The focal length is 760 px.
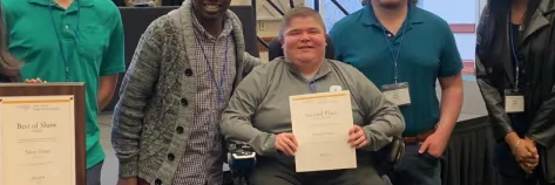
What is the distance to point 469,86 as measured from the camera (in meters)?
6.27

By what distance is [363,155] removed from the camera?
2360mm

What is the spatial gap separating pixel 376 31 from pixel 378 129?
35 centimetres

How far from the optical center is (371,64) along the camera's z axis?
2437mm

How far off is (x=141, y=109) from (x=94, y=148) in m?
0.19

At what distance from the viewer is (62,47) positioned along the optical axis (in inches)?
77.8

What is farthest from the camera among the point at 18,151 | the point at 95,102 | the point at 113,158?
the point at 113,158

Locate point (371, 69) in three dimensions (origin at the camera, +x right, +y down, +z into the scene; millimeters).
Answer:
(298, -73, 2443)

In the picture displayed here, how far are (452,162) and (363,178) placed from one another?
166 centimetres

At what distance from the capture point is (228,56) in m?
2.25

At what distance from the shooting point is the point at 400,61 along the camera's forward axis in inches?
95.7

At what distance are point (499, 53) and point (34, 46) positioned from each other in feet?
4.72

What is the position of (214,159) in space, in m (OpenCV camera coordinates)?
(-0.19, 0.20, 2.23)

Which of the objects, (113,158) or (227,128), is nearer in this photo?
(227,128)

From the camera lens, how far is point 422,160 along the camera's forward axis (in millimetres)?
2486

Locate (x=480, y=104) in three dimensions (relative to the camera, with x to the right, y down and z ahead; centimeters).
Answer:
(127, 8, 483)

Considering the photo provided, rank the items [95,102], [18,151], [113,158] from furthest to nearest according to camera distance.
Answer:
[113,158]
[95,102]
[18,151]

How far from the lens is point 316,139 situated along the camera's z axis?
2217 millimetres

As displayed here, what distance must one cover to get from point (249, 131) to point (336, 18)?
28.2 ft

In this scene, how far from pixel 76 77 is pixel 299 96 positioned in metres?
0.64

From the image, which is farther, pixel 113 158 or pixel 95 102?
pixel 113 158

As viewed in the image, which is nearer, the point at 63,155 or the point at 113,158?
the point at 63,155

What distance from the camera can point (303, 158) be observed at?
221 centimetres
